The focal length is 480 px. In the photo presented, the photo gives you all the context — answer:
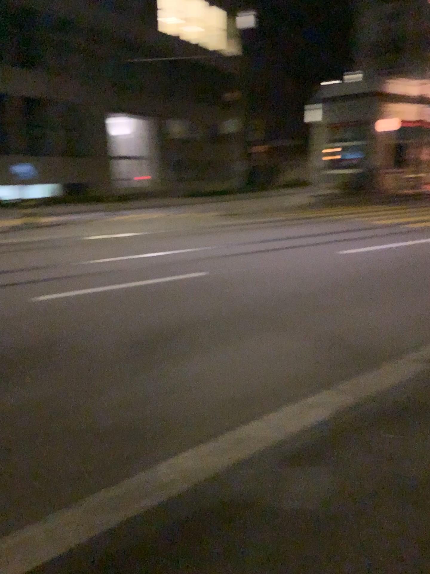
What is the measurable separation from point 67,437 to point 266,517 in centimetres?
152

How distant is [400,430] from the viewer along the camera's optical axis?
9.59ft

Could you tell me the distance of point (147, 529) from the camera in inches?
87.0

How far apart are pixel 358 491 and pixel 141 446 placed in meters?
1.35

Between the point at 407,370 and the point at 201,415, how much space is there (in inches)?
64.8

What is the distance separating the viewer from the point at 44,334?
4.94 meters

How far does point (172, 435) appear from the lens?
3.18 meters

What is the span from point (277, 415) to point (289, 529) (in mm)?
1109

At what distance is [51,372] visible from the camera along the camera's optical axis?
4.17 meters

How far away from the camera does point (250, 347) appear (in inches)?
183

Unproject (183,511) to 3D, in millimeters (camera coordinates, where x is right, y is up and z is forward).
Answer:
(-146, -1107, 2314)

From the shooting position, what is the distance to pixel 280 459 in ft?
8.90

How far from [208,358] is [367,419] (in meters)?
1.74

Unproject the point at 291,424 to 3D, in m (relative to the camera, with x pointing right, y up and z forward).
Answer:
(0.50, -0.92, 3.10)

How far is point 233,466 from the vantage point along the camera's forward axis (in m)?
2.68

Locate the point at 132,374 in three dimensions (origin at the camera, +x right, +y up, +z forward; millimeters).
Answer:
(-709, -810, 4164)

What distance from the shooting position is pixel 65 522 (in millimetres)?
2303
